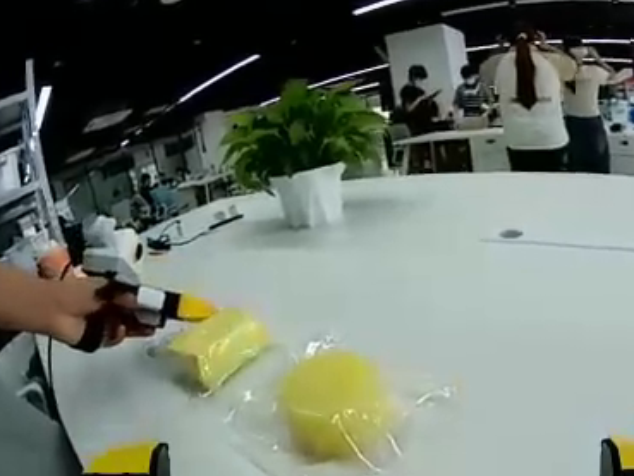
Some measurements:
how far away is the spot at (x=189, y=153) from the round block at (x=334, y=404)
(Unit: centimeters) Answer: 687
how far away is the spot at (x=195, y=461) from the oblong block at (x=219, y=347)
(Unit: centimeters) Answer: 11
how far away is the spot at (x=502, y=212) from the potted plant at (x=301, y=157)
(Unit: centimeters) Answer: 42
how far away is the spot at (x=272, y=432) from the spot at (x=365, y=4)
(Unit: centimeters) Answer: 477
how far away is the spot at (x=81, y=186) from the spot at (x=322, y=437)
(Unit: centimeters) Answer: 694
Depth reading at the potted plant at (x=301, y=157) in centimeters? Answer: 76
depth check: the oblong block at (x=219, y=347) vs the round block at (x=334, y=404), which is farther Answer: oblong block
